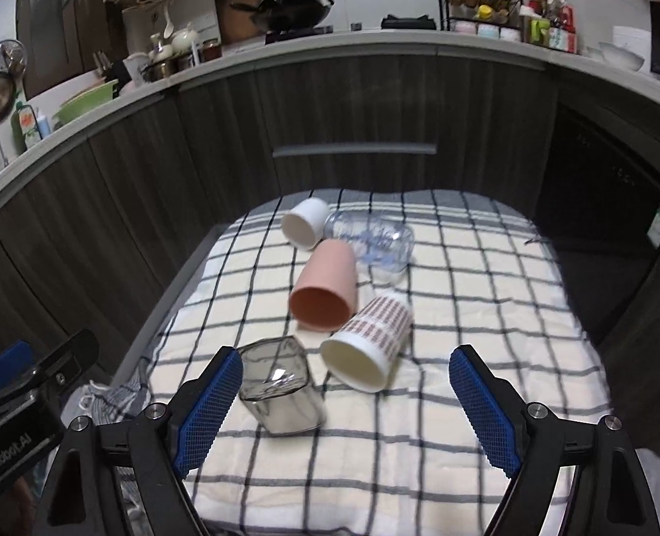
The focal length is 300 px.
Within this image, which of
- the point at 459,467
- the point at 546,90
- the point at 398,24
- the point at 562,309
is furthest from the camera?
the point at 398,24

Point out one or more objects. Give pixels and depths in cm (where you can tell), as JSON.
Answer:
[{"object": "clear printed glass", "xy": [375, 238]}, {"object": "checked cloth", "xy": [438, 444], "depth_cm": 23.7}, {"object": "smoky square glass tumbler", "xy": [279, 383]}, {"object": "plain white cup", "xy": [303, 222], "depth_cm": 45.2}, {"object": "pink cup", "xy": [323, 287], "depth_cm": 31.7}, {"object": "dotted white cup", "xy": [369, 340], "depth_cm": 26.5}]

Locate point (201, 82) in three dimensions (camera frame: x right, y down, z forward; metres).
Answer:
(-0.500, -0.700, 0.894)

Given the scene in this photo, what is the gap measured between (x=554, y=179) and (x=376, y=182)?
2.132ft

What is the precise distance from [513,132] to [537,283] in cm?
71.7

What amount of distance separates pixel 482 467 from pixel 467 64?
0.990 metres

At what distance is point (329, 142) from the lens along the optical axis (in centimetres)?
100.0

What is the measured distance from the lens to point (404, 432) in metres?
0.252

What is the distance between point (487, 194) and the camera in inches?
38.42

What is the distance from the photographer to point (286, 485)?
224mm

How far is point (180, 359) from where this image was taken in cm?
34.9

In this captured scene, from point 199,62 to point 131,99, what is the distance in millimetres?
659

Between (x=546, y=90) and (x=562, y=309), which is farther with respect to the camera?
(x=546, y=90)

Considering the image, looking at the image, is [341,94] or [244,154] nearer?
[341,94]

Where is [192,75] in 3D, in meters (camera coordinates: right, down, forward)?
(-0.523, -0.715, 0.854)

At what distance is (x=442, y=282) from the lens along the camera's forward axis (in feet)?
1.298

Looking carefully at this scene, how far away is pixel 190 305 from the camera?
1.390ft

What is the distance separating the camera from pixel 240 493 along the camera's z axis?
8.59 inches
